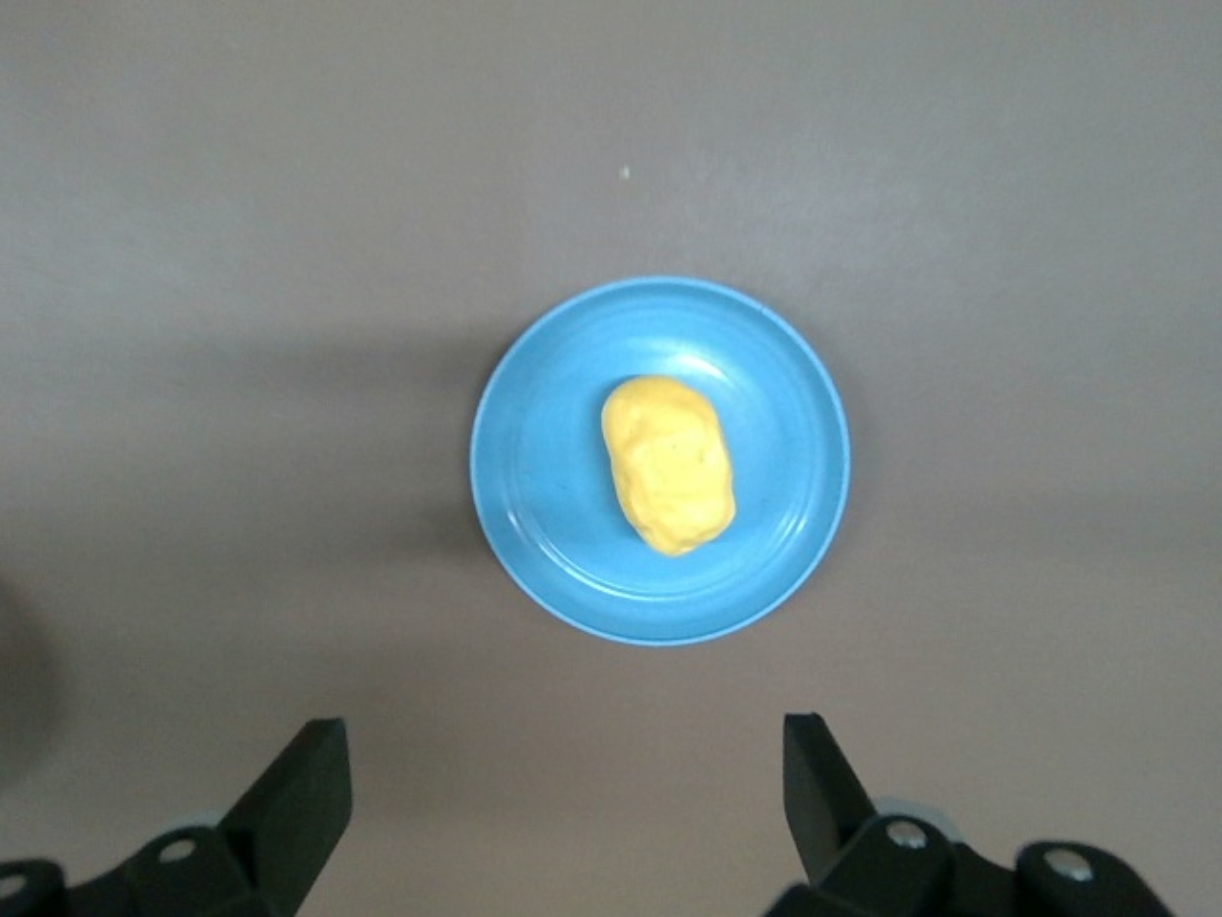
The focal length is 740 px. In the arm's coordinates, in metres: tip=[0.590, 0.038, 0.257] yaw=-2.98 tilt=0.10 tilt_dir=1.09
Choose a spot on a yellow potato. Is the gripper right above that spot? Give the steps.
Yellow potato: at (673, 472)
Where the gripper would land: (615, 498)
Offset right in the picture ≈ 0.028 m
Offset up in the picture ≈ 0.016 m
Picture right, in the arm's axes = (cos(yaw), sin(yaw)) = (cos(-2.98), sin(-2.98)) = (-0.987, -0.161)
Picture up, in the arm's axes = (-sin(yaw), cos(yaw)) = (0.161, -0.987)
Move = offset right · picture right + offset up · picture up = 0.028 · (-0.987, -0.161) + 0.016 · (0.161, -0.987) = (-0.025, -0.020) m
Target = tip + move = (0.590, 0.038) + (-0.025, -0.020) = (0.565, 0.018) m
Length of the move = √((-0.025)² + (-0.020)²) = 0.032 m
Lined up (within 0.02 m)? 0.032 ≥ 0.02, so no
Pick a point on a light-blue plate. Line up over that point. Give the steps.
Light-blue plate: at (558, 530)
Where the gripper would land: (615, 498)
Offset right in the picture ≈ -0.034 m
Offset up in the picture ≈ -0.026 m
Picture right, in the arm's axes = (cos(yaw), sin(yaw)) = (cos(-2.98), sin(-2.98)) = (-0.987, -0.161)
Picture up, in the arm's axes = (-sin(yaw), cos(yaw)) = (0.161, -0.987)
Move = offset right · picture right + offset up · picture up = -0.034 · (-0.987, -0.161) + (-0.026) · (0.161, -0.987) = (0.029, 0.031) m
Target = tip + move = (0.590, 0.038) + (0.029, 0.031) = (0.619, 0.069) m
Length of the move = √(0.029² + 0.031²) = 0.042 m
Lined up already (within 0.02 m)? 0.042 ≥ 0.02, so no
